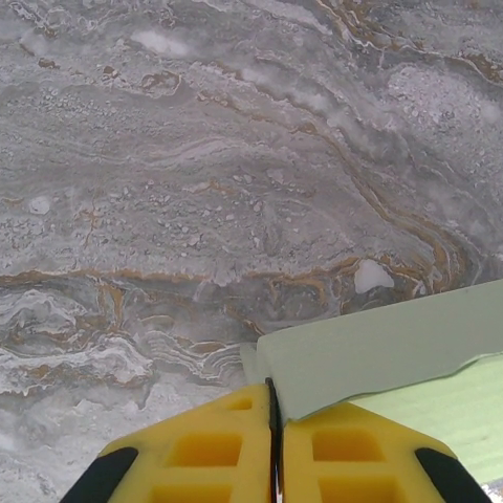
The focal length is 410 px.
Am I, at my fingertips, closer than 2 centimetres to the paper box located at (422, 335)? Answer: no
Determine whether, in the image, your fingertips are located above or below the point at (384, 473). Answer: above
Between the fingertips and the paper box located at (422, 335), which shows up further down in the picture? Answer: the fingertips
